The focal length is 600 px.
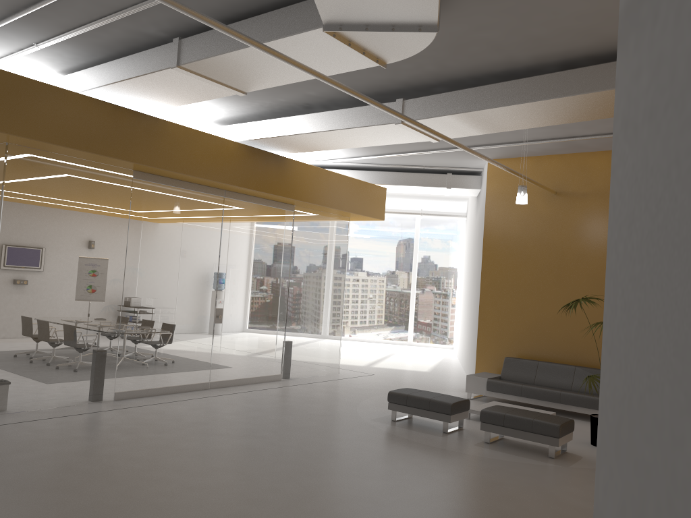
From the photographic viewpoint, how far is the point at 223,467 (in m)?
5.82

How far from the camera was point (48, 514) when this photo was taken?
14.6 ft

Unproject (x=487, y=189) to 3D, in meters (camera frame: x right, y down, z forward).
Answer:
(2.78, -1.35, 11.70)

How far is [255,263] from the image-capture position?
10.5 m

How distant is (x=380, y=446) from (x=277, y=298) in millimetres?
4583

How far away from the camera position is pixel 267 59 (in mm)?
6126

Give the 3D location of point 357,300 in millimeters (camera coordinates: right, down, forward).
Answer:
(418, 1389, 20026)

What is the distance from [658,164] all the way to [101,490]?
479cm

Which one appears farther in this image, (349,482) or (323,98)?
(323,98)

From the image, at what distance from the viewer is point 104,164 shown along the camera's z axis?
822cm

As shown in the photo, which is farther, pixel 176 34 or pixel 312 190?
pixel 312 190

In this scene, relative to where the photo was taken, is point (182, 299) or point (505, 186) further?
point (505, 186)

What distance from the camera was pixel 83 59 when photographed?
7.67 metres

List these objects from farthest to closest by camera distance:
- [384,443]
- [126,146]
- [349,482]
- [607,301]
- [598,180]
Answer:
[598,180] > [126,146] > [384,443] > [349,482] > [607,301]

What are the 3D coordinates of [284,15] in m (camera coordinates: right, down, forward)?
(-0.57, -2.27, 5.57)

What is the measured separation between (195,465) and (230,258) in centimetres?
473

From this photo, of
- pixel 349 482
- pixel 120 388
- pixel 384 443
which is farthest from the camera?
pixel 120 388

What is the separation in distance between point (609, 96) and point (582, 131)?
301 centimetres

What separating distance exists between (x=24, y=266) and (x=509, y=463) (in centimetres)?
625

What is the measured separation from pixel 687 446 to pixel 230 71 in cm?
567

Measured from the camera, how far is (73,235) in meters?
7.89

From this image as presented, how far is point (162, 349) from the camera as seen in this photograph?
9048 mm

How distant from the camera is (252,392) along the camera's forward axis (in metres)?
9.79
